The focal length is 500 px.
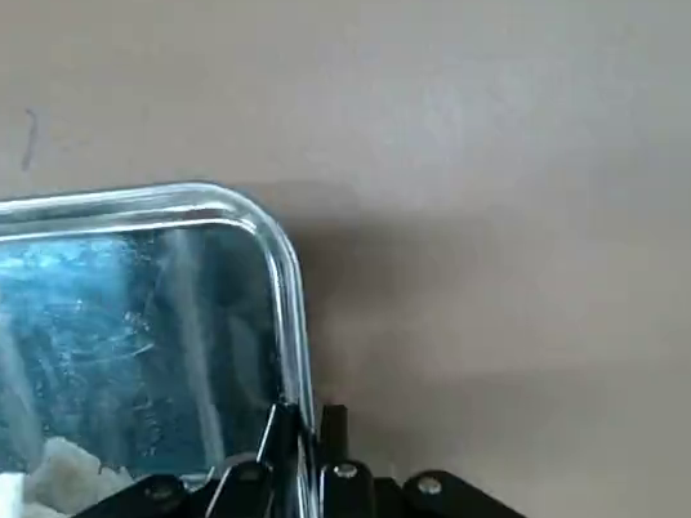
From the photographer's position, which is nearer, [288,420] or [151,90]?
[288,420]

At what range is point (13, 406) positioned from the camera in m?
0.16

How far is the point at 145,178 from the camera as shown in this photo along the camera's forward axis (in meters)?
0.16

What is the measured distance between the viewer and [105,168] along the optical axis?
6.43 inches

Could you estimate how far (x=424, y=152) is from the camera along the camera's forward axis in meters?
0.16

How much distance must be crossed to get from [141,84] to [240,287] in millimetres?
74

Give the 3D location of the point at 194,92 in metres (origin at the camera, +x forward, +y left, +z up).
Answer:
(0.159, 0.049, 0.054)

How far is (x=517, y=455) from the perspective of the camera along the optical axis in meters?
0.17

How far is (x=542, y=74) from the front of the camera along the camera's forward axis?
156mm

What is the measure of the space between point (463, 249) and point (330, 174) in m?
0.05

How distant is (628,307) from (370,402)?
0.09 meters

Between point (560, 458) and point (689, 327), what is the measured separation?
6.1 centimetres

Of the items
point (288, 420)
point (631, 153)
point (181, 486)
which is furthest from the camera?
point (631, 153)

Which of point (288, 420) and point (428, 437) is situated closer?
point (288, 420)

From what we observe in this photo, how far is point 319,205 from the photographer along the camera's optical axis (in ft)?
0.54

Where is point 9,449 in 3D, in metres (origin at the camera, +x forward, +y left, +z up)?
(0.164, 0.112, -0.063)

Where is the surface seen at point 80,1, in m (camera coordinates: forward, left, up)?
(0.157, 0.085, 0.082)

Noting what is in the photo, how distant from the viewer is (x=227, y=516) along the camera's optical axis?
0.09 m

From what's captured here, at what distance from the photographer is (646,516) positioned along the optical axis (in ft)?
0.57

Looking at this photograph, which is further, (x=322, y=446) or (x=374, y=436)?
(x=374, y=436)

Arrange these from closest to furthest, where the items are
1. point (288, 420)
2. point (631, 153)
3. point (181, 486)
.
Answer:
point (181, 486) < point (288, 420) < point (631, 153)

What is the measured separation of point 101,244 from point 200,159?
4.1 centimetres

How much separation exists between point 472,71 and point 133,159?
0.11m
